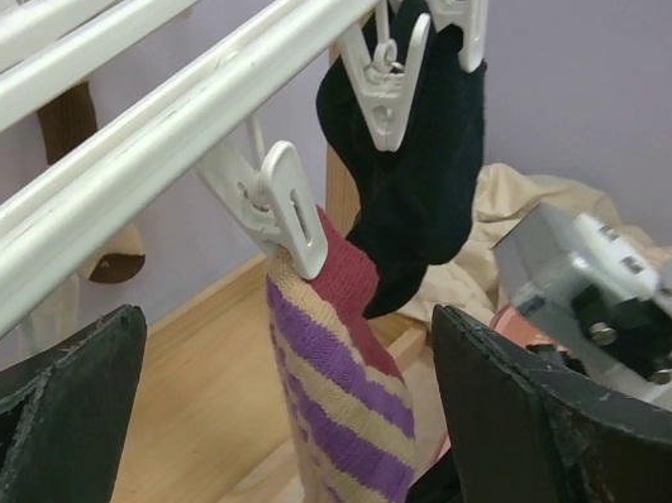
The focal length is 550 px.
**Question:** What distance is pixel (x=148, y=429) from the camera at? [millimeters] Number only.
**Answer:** 592

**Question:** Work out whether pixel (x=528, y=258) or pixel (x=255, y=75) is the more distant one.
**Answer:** pixel (x=528, y=258)

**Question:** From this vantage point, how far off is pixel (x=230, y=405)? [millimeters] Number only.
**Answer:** 617

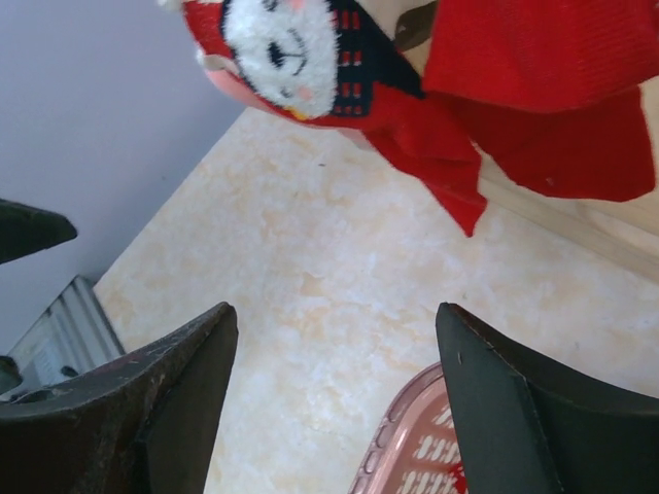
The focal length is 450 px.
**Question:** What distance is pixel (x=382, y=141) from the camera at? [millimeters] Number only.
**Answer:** 192

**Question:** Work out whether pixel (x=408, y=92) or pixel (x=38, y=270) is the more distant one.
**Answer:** pixel (x=38, y=270)

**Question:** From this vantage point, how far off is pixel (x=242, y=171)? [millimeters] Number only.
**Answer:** 657

